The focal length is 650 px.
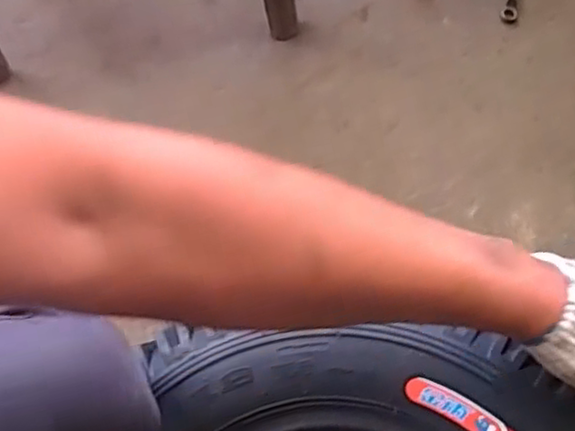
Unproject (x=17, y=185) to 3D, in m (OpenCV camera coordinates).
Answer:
(-0.097, -0.011, 0.259)

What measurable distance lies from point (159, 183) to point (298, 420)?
0.268 metres

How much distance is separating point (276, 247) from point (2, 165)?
0.386 feet

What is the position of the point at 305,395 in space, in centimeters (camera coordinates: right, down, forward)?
(1.5, 13.3, 48.7)

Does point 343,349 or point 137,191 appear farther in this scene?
point 343,349

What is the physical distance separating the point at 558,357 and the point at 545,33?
595 mm

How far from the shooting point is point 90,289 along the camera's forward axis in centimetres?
29.4

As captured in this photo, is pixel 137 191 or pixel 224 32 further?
pixel 224 32

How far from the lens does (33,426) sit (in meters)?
0.425

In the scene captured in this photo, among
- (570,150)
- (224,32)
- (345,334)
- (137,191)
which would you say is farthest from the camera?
(224,32)

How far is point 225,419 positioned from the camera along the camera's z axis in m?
0.502

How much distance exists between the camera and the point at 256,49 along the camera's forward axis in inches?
33.67

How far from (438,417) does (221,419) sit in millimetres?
164

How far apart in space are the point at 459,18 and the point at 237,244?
64.9 centimetres

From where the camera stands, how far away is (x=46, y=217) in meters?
0.270

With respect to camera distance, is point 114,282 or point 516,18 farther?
point 516,18

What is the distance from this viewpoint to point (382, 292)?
0.332 metres

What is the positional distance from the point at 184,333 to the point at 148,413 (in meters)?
0.102

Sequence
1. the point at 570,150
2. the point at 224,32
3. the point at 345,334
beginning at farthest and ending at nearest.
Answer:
1. the point at 224,32
2. the point at 570,150
3. the point at 345,334

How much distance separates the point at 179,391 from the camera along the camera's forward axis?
0.515 meters

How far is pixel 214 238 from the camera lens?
306mm

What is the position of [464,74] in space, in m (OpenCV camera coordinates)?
(0.227, -0.180, 0.812)

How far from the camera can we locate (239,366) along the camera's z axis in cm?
50.7
